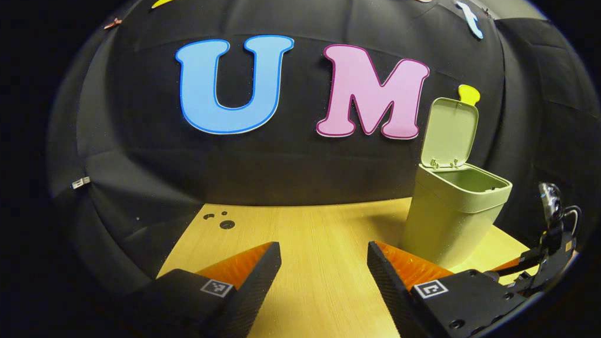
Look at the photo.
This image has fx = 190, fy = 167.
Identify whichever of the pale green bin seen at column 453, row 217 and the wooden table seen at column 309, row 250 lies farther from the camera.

The wooden table

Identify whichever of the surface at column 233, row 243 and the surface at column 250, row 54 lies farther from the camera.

The surface at column 233, row 243

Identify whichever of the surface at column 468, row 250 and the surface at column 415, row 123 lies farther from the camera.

The surface at column 415, row 123

